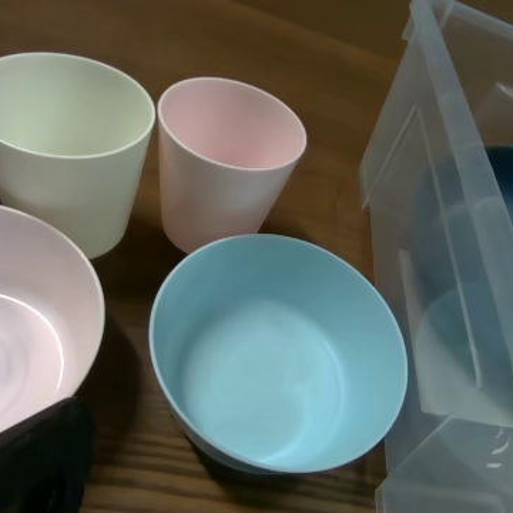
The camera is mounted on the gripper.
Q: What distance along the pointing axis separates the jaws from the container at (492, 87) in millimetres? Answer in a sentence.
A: It's 310 mm.
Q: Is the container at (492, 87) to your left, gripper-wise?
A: No.
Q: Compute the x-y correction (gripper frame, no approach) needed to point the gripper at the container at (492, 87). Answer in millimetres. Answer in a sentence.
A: The gripper should go 135 mm right and 33 mm up.
